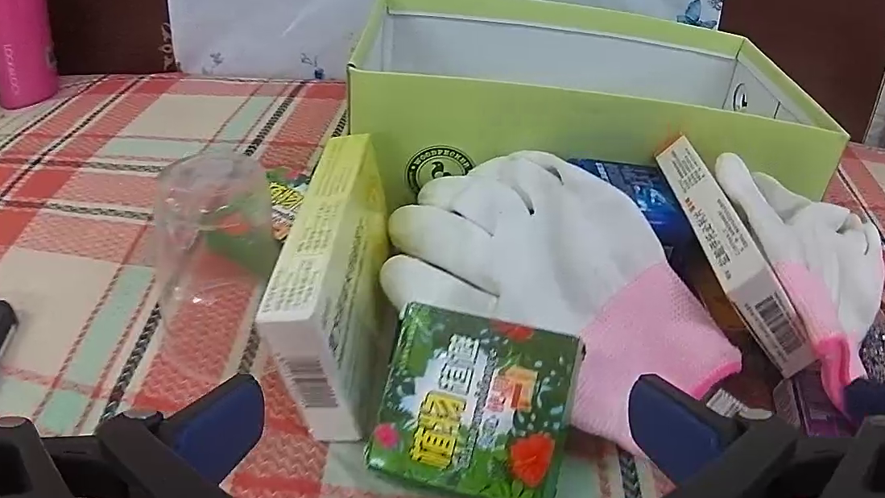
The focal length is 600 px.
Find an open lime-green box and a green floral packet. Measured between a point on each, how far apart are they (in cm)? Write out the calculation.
Open lime-green box: pixel (580, 109), depth ≈ 28.0 cm
Green floral packet: pixel (475, 405), depth ≈ 19.3 cm
Offset in the image plane ≈ 13.0 cm
Depth offset = 28.0 - 19.3 = 8.7 cm
Distance = √(offset in the image plane² + depth offset²) = √(13.0² + 8.7²) = 15.6 cm
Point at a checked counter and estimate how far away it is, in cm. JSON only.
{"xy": [74, 189], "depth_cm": 32.7}
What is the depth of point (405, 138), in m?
0.292
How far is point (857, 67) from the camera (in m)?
0.472
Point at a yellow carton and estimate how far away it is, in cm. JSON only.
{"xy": [327, 285], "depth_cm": 19.5}
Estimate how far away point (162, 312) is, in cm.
25.2
